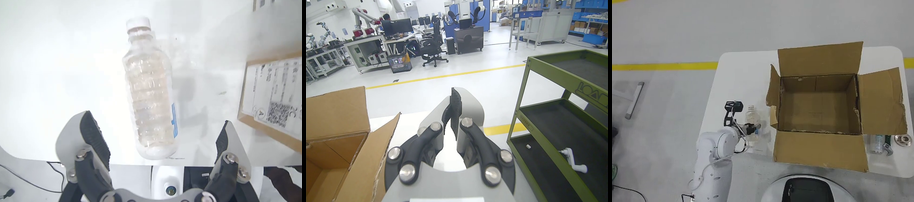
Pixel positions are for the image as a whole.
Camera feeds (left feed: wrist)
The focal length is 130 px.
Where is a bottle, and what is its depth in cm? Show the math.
Pixel: (151, 93)
Opposite edges: (140, 16), (160, 159)
Size in pixels = sqrt((160 - 140)^2 + (159 - 16)^2) = 144 px
True size: about 17.9 cm
Depth = focal length * true size / size in pixels = 130 * 17.9 / 144 = 16.2 cm
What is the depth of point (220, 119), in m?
0.23
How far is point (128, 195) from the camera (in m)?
0.06
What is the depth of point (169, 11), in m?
0.18
